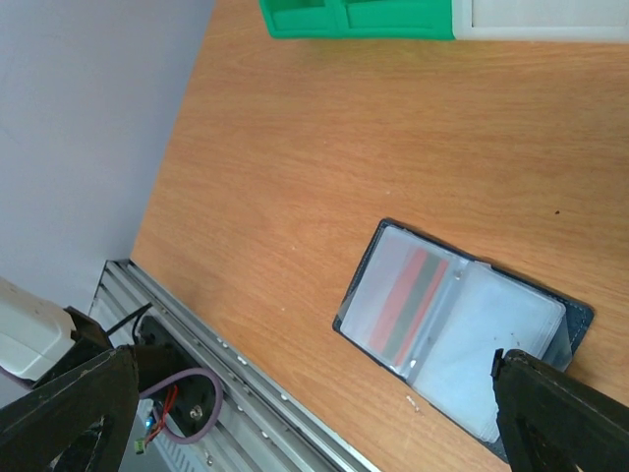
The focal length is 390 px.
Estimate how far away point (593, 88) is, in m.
0.24
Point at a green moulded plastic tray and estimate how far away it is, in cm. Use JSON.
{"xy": [291, 19], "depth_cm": 40.4}
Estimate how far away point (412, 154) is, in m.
0.32
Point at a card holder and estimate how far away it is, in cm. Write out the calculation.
Pixel: (428, 310)
Edge pixels: (420, 394), (489, 265)
Span in the image = sqrt((489 - 420)**2 + (394 - 265)**2) = 146 px
Physical span ~ 9.8 cm
Depth = focal length * physical span / span in the image = 390 * 9.8 / 146 = 26.2 cm
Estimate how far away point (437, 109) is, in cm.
31.2
